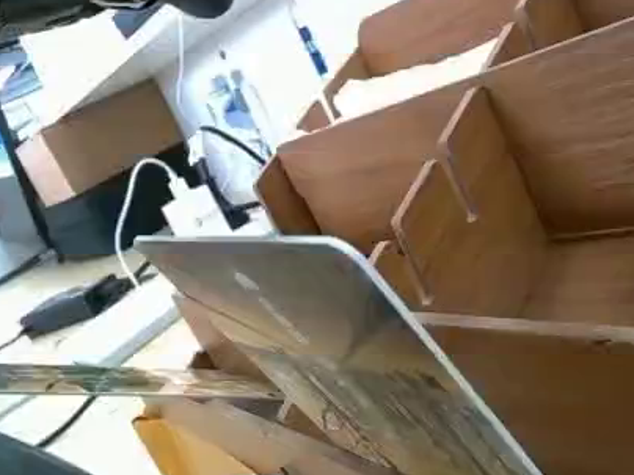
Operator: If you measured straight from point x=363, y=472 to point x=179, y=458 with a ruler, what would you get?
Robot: roughly 12.0 centimeters
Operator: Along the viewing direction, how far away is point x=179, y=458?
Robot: Estimated at 22.0 centimeters.
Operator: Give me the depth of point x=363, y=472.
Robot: About 11.7 centimeters from the camera.
